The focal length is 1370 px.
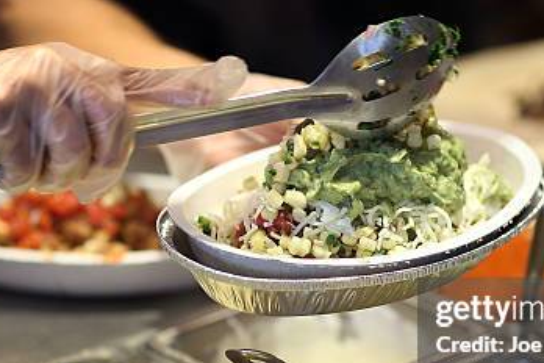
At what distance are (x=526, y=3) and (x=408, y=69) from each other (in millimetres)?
2557

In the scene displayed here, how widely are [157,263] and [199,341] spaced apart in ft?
0.57

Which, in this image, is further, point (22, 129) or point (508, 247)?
point (508, 247)

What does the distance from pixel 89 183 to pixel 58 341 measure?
1.85ft

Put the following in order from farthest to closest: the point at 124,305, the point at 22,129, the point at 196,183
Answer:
the point at 124,305
the point at 196,183
the point at 22,129

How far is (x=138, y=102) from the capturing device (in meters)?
1.56

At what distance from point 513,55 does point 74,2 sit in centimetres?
167

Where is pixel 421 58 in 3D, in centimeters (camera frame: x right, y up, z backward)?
(18, 15, -163)

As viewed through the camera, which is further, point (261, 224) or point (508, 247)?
point (508, 247)

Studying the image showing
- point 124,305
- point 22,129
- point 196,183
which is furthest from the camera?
point 124,305

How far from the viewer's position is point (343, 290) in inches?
62.4

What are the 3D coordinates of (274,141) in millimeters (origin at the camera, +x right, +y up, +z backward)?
(3, 54, -1855)

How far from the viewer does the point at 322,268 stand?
5.19 ft

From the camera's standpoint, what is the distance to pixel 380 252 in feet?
5.26

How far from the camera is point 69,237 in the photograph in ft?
7.50

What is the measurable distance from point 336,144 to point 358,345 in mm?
519

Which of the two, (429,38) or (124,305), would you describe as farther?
(124,305)

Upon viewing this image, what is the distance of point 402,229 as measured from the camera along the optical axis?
5.31ft

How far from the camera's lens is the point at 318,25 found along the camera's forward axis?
3.91m

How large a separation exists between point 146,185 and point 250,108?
2.85 feet

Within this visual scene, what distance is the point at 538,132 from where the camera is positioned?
304cm

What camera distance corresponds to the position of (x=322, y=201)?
1624mm

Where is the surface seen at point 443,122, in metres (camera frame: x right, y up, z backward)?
(0.24, 0.08, -1.90)
